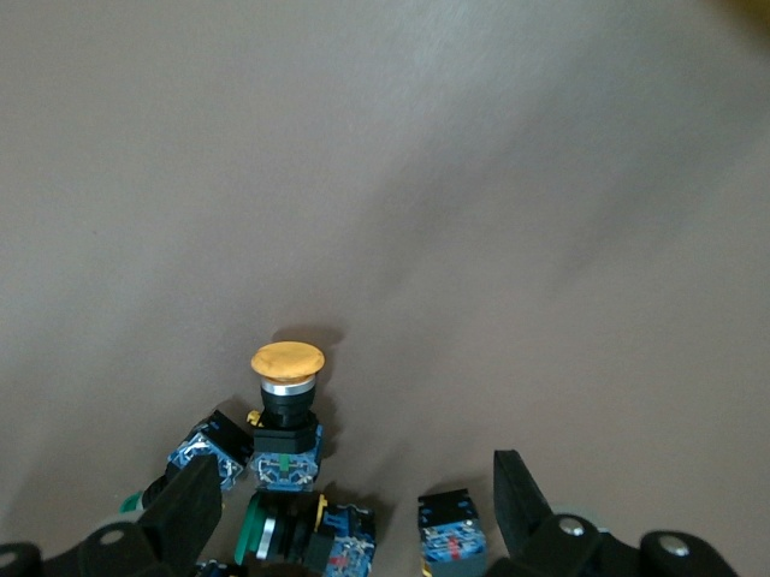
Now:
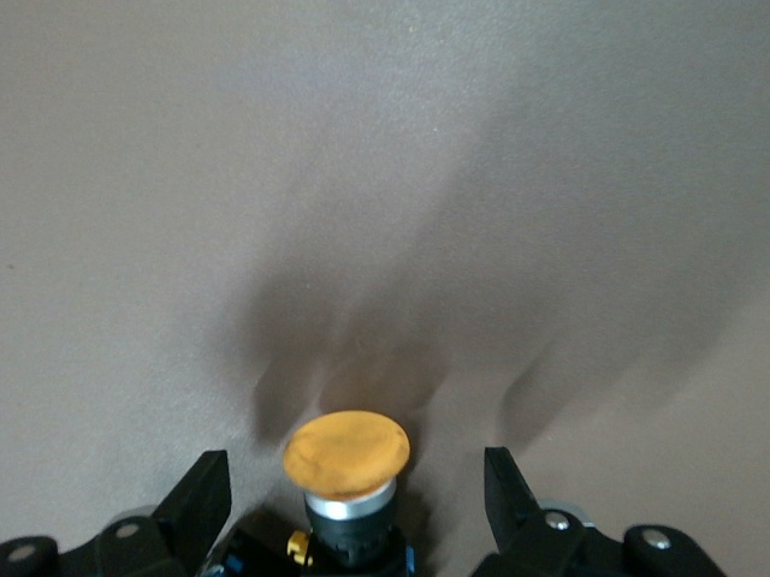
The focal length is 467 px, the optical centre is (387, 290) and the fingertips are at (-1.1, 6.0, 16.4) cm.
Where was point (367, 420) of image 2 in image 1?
[302, 346]
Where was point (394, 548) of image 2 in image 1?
[310, 421]
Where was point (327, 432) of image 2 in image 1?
[278, 349]
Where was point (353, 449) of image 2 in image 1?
[291, 358]
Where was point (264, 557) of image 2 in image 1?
[231, 428]
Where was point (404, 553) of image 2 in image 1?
[316, 427]
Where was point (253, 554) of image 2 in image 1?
[225, 425]
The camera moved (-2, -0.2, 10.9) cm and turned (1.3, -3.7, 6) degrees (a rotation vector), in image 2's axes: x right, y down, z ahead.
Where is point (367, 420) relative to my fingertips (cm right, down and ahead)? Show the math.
In image 1: (302, 346)
Lens distortion: small
Without the rotation = (302, 346) rotated by (-1.3, 3.7, -6) degrees = (339, 363)
Parallax in y = 363 - 420 = -57 px
Pixels from centre = 363 - 290 = 73 px
Depth = (focal length * move down - pixels from centre * move ahead) / parallax = (467 * (-0.2) - 73 * 10.9) / (-57) = (-93.4 - 795.7) / (-57) = -889.1 / (-57) = 15.6 cm
Right of the camera = (x - centre x) * depth / focal length = (367 - 387) * 15.6 / 467 = -0.7 cm
Down from the camera = (y - centre y) * depth / focal length = (420 - 290) * 15.6 / 467 = 4.3 cm
From the fingertips = (right, down, depth) - fingertips = (-0.7, 4.3, 15.6) - (-1.1, 6.0, 16.4) = (0.4, -1.7, -0.8) cm
Would closing now pinch that exact spot? maybe
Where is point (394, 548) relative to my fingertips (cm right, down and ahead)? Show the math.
In image 1: (310, 421)
Lens distortion: small
Without the rotation = (310, 421) rotated by (-1.3, 3.7, -6) degrees = (355, 437)
Parallax in y = 437 - 548 = -111 px
Pixels from centre = 437 - 290 = 147 px
Depth = (focal length * move down - pixels from centre * move ahead) / parallax = (467 * (-0.2) - 147 * 10.9) / (-111) = (-93.4 - 1602.3) / (-111) = -1695.7 / (-111) = 15.3 cm
Right of the camera = (x - centre x) * depth / focal length = (394 - 387) * 15.3 / 467 = 0.2 cm
Down from the camera = (y - centre y) * depth / focal length = (548 - 290) * 15.3 / 467 = 8.5 cm
From the fingertips = (right, down, depth) - fingertips = (0.2, 8.5, 15.3) - (-1.1, 6.0, 16.4) = (1.3, 2.5, -1.1) cm
Would closing now pinch that exact spot? no
